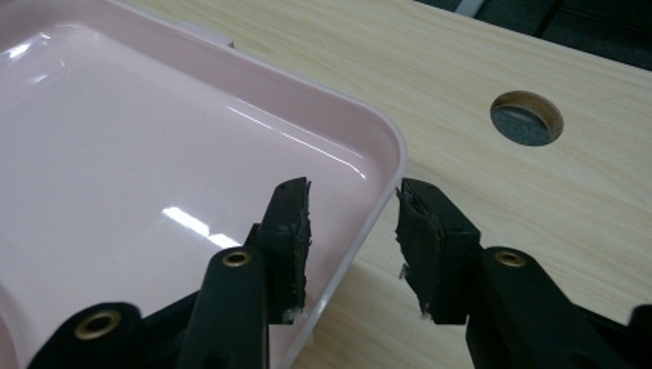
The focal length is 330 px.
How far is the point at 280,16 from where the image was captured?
0.998 feet

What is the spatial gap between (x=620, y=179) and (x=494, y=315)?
22.2 cm

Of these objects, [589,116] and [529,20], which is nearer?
[589,116]

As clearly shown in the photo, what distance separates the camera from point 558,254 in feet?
0.640

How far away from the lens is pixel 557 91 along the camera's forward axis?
0.816ft

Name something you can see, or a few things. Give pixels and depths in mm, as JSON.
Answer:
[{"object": "table", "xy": [492, 93], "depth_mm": 251}]

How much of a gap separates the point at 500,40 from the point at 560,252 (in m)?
0.179

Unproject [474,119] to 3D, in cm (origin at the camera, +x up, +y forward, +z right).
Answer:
(4.8, 24.1, 10.9)

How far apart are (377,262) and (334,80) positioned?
14.7cm

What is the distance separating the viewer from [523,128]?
9.96 inches

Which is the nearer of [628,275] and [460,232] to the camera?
[460,232]

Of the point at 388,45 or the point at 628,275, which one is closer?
the point at 628,275

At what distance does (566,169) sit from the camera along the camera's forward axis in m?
0.219

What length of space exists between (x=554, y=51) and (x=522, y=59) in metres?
0.028

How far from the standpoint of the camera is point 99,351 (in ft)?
0.168

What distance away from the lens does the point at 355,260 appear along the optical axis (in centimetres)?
20.0

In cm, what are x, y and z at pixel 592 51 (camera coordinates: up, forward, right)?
(44.2, 109.7, 88.8)

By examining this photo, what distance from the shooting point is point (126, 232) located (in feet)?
0.578
